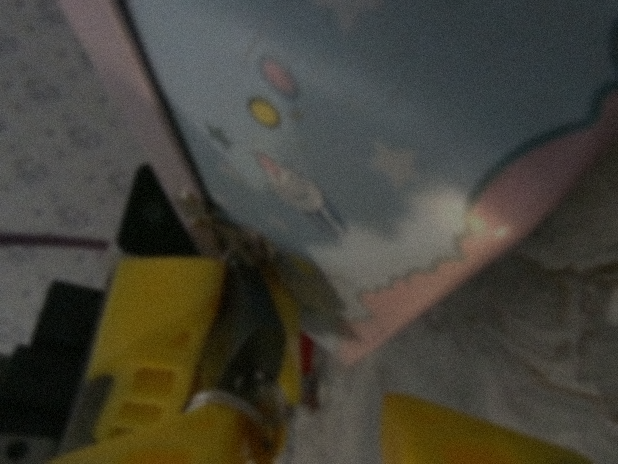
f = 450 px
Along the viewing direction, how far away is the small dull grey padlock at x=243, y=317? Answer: 96 millimeters
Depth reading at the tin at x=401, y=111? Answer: 50 millimeters
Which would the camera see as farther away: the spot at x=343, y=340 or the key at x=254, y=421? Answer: the spot at x=343, y=340
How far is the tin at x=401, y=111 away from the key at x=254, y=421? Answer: 70 millimeters
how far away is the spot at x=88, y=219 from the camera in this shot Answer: 648 millimeters
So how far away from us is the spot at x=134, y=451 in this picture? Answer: 69 millimeters
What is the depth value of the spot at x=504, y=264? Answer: 200 millimeters
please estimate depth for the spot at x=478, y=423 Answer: 75 millimeters
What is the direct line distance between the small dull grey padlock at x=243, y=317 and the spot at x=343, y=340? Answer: 42 millimeters
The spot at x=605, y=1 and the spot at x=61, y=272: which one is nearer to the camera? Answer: the spot at x=605, y=1
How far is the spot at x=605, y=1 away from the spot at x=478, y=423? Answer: 64 millimeters
